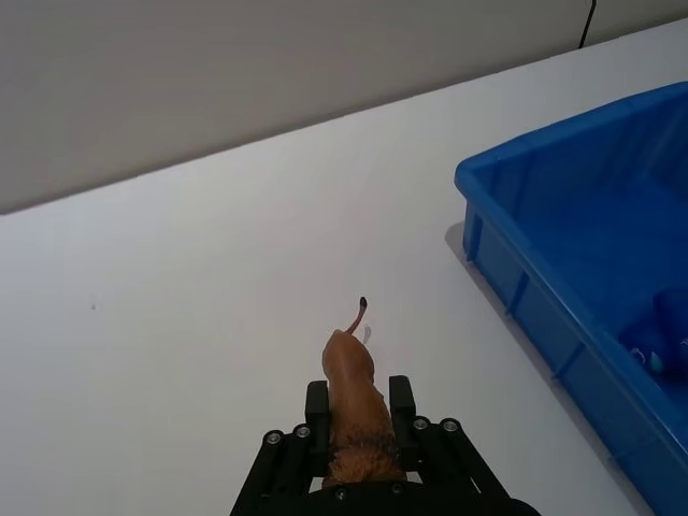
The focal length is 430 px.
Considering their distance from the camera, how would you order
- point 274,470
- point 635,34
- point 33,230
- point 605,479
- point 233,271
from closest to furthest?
point 274,470
point 605,479
point 233,271
point 33,230
point 635,34

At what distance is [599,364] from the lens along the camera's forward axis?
18.4cm

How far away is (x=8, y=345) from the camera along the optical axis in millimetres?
281

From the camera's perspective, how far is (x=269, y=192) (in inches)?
13.70

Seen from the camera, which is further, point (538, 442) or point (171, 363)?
point (171, 363)

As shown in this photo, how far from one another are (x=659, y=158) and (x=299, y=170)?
0.883 ft

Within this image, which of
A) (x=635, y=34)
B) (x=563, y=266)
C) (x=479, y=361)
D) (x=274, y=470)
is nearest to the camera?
(x=274, y=470)

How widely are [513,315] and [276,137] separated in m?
0.26

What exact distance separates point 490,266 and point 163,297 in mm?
220

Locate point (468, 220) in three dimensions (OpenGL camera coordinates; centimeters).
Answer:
(7.5, 1.9, -26.0)

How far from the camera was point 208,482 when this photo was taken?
0.22 metres

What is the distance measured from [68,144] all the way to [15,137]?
0.116 ft

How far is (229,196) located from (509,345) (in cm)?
23.9

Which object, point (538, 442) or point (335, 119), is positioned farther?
point (335, 119)

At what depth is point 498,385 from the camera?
238 millimetres

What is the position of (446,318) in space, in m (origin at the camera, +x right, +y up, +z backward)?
(0.063, -0.042, -0.266)

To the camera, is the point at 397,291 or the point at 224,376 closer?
the point at 224,376

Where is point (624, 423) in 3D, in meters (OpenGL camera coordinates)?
(0.123, -0.075, -0.185)

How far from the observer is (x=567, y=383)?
22.5cm

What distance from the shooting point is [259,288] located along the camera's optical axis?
0.29 metres

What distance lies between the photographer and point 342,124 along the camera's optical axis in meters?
0.39

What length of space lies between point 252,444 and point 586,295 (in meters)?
0.22

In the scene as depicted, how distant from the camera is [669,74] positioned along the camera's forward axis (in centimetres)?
38.9
